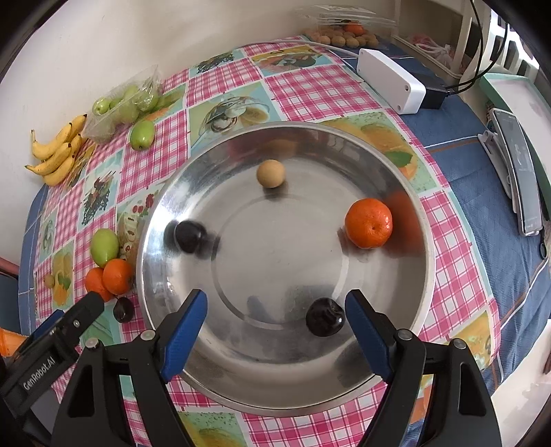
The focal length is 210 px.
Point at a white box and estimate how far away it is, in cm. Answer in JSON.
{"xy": [389, 80], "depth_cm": 17.9}
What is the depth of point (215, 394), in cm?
11.2
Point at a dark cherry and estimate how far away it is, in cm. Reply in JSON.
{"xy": [324, 317], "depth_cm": 12.9}
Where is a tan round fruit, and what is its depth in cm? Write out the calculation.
Location: (270, 173)
Opposite edges: (256, 174), (285, 174)
Size in the image = 285 − 256 = 29 px
Physical size ≈ 2.5 cm
Distance = focal length × physical size ÷ size in the image = 210 × 2.5 ÷ 29 = 18.1 cm
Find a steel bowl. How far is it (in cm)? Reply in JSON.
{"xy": [427, 261], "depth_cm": 11.5}
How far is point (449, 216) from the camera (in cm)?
15.0
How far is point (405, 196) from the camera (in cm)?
13.4
